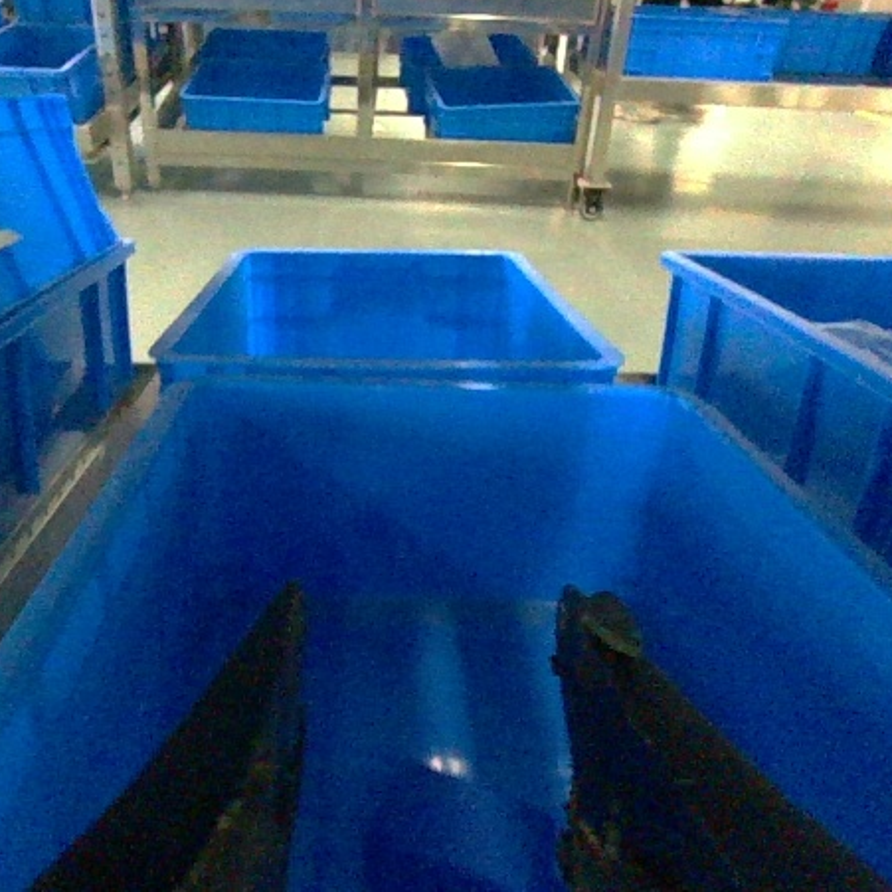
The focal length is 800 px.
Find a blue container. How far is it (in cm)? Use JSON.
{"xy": [449, 317], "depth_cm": 90.8}
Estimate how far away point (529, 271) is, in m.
0.804
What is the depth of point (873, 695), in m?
0.291
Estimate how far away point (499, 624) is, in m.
0.520
